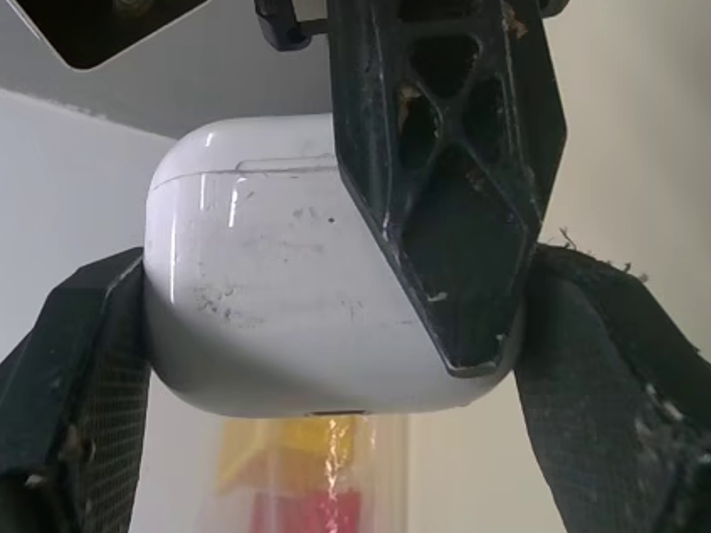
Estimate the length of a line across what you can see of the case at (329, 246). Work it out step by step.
True size ≈ 4.3 cm
Edges: (324, 114), (336, 412)
Apparent size = √((336 − 324)² + (412 − 114)²) = 298 px
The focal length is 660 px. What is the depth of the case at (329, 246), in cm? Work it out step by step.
Depth = focal length × true size ÷ apparent size = 660 × 4.3 ÷ 298 = 9.5 cm
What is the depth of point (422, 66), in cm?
8.1
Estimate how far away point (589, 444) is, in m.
0.073
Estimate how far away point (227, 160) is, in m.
0.094
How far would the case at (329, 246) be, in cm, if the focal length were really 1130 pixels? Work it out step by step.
Depth = focal length × true size ÷ apparent size = 1130 × 4.3 ÷ 298 = 16.3 cm
